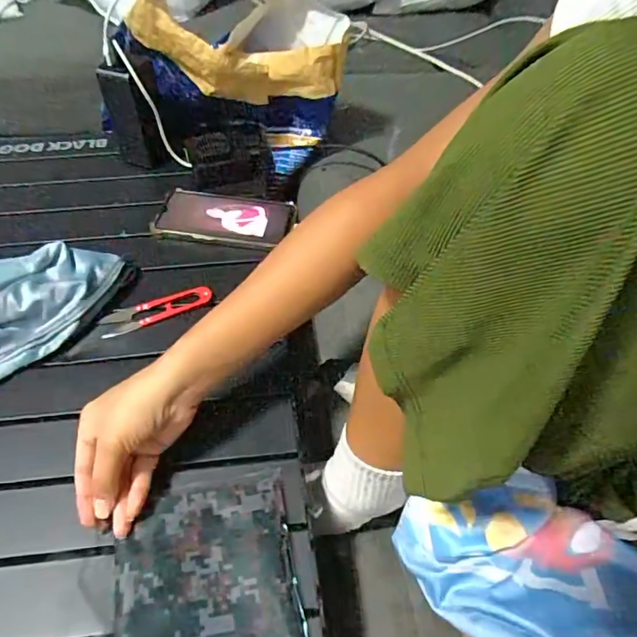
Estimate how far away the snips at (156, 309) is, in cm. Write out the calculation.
Endpoints: (100, 336), (213, 296)
Real span: about 12.5 cm
Span in the image = sqrt((213 - 100)^2 + (336 - 296)^2) = 120 px
Focal length: about 490 px
Depth = focal length * real span / span in the image = 490 * 12.5 / 120 = 51.0 cm
